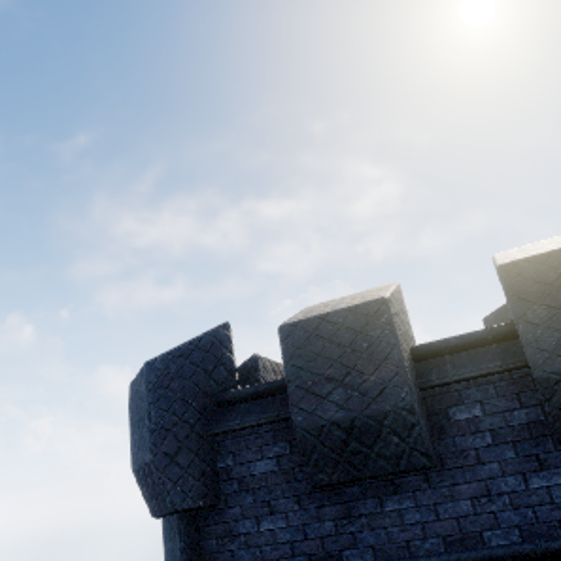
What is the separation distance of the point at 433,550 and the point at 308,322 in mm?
2636

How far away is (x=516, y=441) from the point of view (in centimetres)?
654

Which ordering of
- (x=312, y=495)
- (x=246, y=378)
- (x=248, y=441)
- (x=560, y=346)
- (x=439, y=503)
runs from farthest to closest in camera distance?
(x=246, y=378)
(x=248, y=441)
(x=312, y=495)
(x=439, y=503)
(x=560, y=346)

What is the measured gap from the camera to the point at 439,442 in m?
6.81

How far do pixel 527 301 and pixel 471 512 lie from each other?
2.23 meters

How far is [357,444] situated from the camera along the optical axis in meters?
6.73

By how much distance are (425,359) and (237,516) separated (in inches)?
114

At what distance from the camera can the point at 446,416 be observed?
685cm

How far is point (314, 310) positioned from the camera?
304 inches

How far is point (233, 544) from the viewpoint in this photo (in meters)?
7.40

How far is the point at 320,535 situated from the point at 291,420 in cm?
126

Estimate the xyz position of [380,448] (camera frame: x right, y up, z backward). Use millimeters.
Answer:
(1033, -1742, -6663)

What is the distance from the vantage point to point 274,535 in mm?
7245

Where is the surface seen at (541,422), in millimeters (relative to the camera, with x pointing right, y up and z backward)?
(2635, -1412, -6491)

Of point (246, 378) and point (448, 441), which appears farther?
point (246, 378)

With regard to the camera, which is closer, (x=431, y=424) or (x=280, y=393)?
(x=431, y=424)

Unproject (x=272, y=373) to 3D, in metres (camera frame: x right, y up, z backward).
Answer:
(-0.17, -1.60, -10.92)

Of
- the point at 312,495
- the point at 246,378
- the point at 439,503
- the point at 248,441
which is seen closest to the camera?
the point at 439,503

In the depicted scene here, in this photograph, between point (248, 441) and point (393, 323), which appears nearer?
point (393, 323)

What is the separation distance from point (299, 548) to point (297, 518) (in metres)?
0.30

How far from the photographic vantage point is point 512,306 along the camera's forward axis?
20.9 ft

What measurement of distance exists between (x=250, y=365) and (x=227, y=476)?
296cm

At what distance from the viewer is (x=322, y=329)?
7097mm
